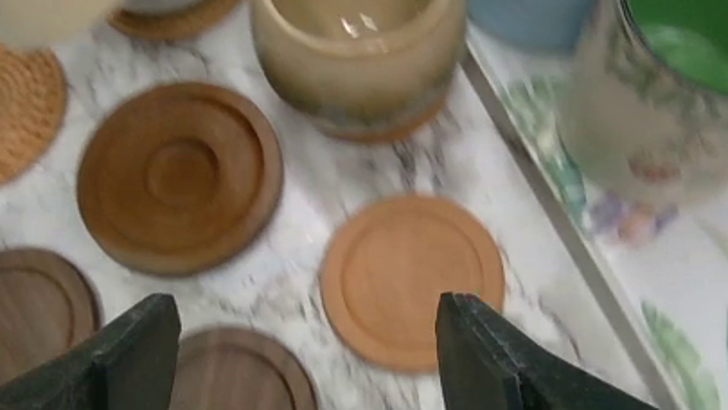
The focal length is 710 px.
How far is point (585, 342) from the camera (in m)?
0.338
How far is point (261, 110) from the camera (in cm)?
37.9
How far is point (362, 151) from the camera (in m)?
0.379
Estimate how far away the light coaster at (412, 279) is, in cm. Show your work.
True span: about 8.9 cm
Edges: (341, 339), (475, 219)
Span in the image = sqrt((475 - 341)^2 + (339 - 219)^2) = 180 px
Distance from the camera = focal length * true span / span in the image = 710 * 8.9 / 180 = 35.1 cm
